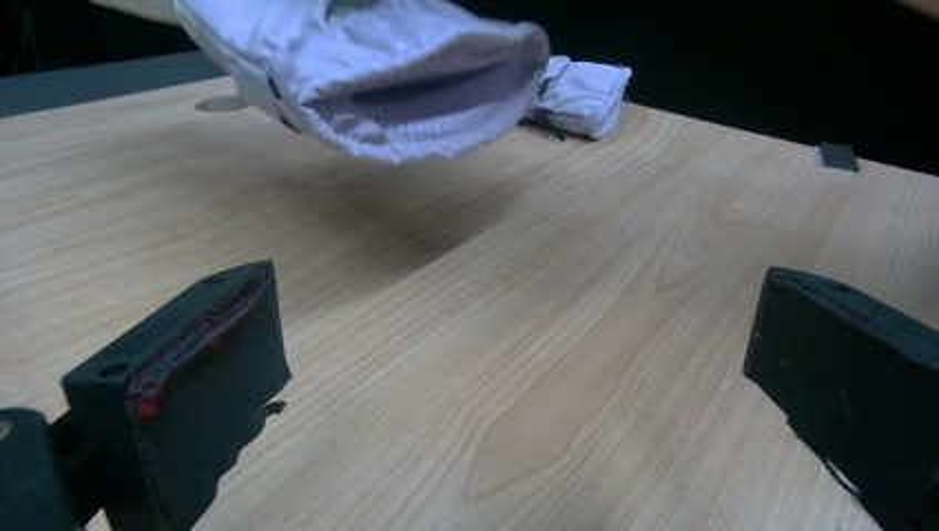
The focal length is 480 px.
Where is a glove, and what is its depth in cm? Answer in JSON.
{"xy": [401, 78], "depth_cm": 16.7}
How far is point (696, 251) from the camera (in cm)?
24.1
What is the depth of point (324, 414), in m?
0.156
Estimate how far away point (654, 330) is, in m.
0.193
